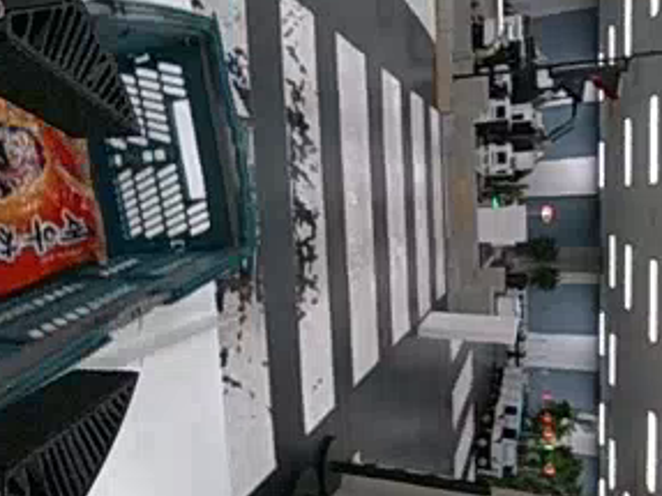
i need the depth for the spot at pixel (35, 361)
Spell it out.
Twenty-five centimetres.
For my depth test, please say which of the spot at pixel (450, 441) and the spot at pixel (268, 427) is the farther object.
The spot at pixel (450, 441).
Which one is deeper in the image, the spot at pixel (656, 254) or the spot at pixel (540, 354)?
The spot at pixel (540, 354).
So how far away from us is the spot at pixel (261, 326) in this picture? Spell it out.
Two hundred twenty-one centimetres.
